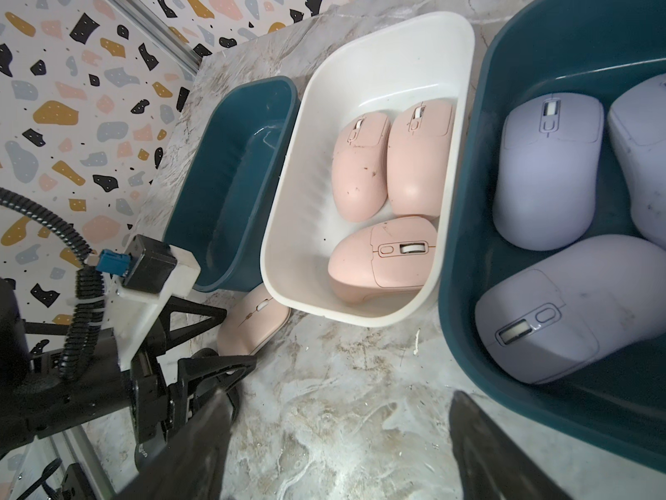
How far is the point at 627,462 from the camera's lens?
14.9cm

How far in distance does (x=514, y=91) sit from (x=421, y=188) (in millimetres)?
100

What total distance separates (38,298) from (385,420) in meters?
0.687

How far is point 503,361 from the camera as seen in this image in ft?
0.561

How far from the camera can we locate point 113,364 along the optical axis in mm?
220

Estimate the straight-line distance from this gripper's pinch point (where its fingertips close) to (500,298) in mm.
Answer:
133

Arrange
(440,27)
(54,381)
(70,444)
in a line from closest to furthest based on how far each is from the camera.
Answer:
(54,381) → (440,27) → (70,444)

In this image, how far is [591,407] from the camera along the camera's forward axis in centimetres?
15.5

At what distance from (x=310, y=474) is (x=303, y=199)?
234 mm

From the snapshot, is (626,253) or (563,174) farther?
(563,174)

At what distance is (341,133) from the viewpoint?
29.5 centimetres

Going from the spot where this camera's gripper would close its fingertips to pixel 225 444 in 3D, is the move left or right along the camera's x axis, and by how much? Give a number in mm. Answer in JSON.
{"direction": "left", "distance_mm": 38}

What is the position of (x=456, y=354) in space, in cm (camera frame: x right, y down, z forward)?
(6.7, 5.2, 14.9)

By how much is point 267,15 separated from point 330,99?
1.087 ft

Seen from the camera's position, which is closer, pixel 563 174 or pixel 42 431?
pixel 563 174

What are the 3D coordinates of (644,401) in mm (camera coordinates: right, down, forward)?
(172, 78, 149)

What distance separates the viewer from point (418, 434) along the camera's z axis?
8.15 inches

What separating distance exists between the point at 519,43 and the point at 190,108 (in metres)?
0.618

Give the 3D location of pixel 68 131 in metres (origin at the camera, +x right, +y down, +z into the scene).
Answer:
(-0.502, -0.209, 0.542)

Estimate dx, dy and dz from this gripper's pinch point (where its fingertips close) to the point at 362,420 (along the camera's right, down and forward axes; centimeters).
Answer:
(2.2, 8.2, 13.7)

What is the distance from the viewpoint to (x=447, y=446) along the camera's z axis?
0.641 feet

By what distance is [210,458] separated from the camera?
8.2 centimetres

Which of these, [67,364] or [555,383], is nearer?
[555,383]

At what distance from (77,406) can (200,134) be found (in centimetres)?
46.4

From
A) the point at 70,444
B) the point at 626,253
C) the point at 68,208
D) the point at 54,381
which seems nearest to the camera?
the point at 626,253

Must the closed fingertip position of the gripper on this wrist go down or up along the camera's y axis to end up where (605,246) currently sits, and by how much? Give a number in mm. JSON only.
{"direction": "up", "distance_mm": 52}

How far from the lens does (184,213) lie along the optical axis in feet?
1.221
